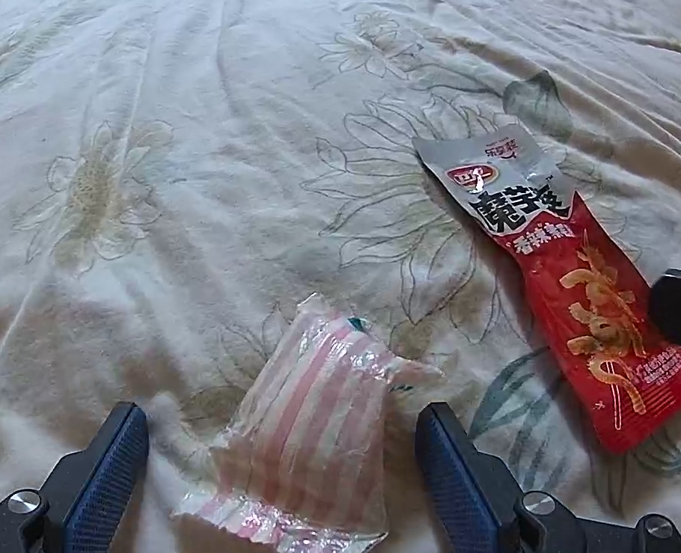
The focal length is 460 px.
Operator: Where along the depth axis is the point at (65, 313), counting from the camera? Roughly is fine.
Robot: Somewhere near 5 in.
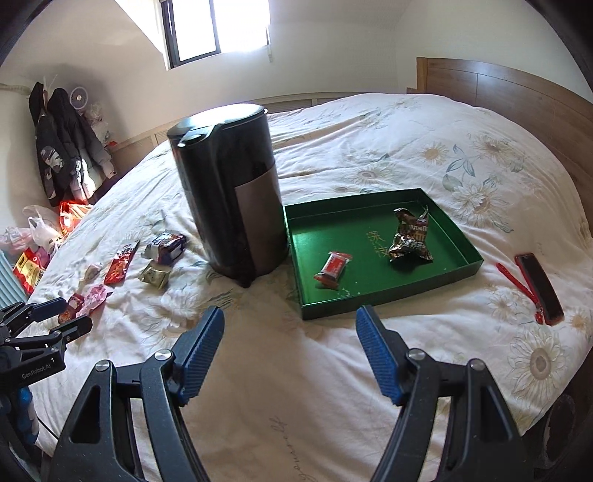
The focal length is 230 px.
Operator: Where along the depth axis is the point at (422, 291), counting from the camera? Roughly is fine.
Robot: Somewhere near 11 in.
